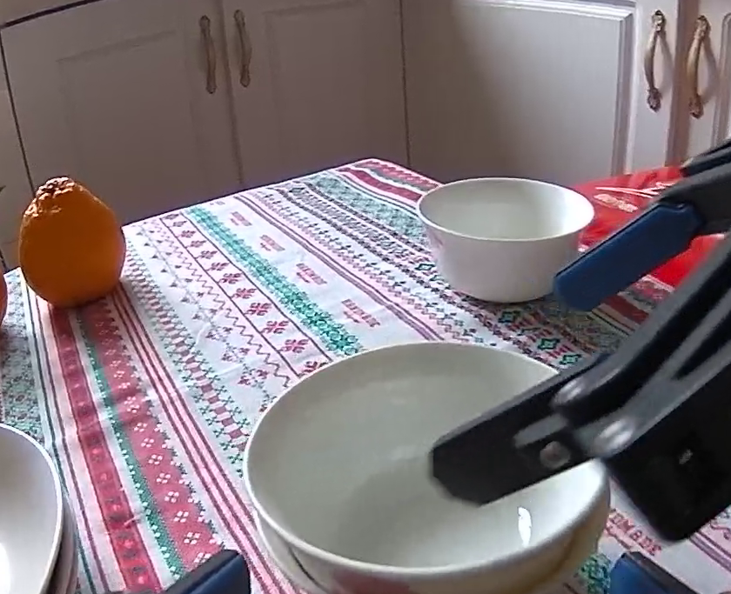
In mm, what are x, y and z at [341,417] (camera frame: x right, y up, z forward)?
(-9, -42, 224)

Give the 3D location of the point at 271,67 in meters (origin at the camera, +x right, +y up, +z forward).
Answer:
(-0.178, 0.427, 1.140)

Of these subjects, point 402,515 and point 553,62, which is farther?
point 553,62

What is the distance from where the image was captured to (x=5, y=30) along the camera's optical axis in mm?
852

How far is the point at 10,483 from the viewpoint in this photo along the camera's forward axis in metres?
0.240

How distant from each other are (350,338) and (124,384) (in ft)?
0.438

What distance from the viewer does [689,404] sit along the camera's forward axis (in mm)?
78

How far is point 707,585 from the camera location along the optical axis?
0.198 metres

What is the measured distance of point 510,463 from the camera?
128 mm

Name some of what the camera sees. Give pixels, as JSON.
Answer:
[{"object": "small bowl", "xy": [506, 236]}, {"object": "stacked bowls", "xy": [429, 510]}]

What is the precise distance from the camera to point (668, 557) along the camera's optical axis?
213mm

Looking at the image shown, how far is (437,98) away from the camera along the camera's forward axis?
1239 millimetres

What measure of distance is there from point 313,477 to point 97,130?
978mm

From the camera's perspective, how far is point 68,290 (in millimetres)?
430

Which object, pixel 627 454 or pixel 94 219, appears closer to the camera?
pixel 627 454

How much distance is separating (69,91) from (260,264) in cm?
71.3

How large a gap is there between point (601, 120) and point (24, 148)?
0.907m

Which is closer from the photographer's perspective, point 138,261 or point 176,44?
point 138,261
